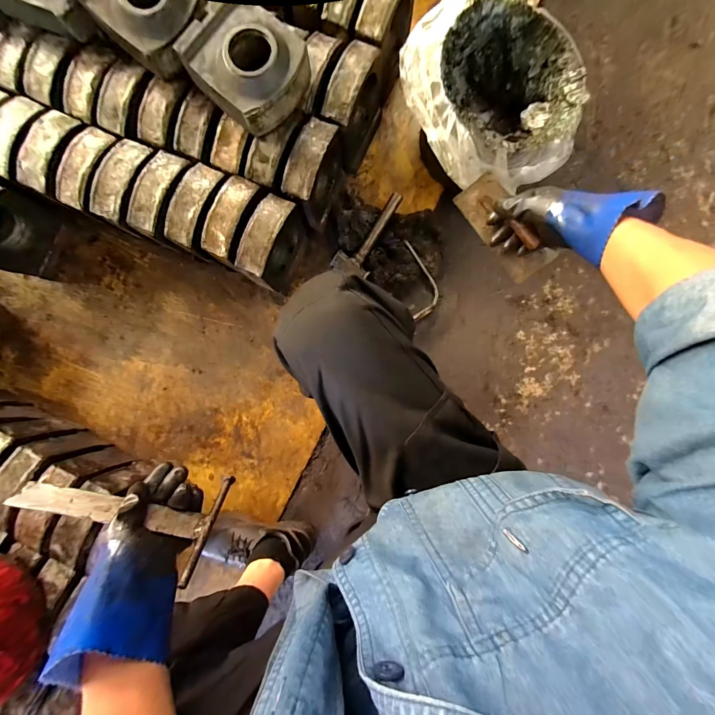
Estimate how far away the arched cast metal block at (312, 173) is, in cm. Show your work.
Endpoints: (338, 128), (305, 212)
True span ≈ 19.3 cm
Span in pixels = √((338 - 305)² + (212 - 128)²) = 90 px
Focal length ≈ 330 px
Depth = focal length · true span / span in pixels = 330 · 19.3 / 90 = 70.8 cm
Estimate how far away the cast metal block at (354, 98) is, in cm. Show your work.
Endpoints: (379, 48), (344, 167)
True span ≈ 27.2 cm
Span in pixels = √((379 - 344)² + (167 - 48)²) = 124 px
Depth = focal length · true span / span in pixels = 330 · 27.2 / 124 = 72.4 cm
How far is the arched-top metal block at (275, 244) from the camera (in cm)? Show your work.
Endpoints: (289, 201), (257, 283)
True span ≈ 19.2 cm
Span in pixels = √((289 - 257)² + (283 - 201)²) = 88 px
Depth = focal length · true span / span in pixels = 330 · 19.2 / 88 = 72.0 cm
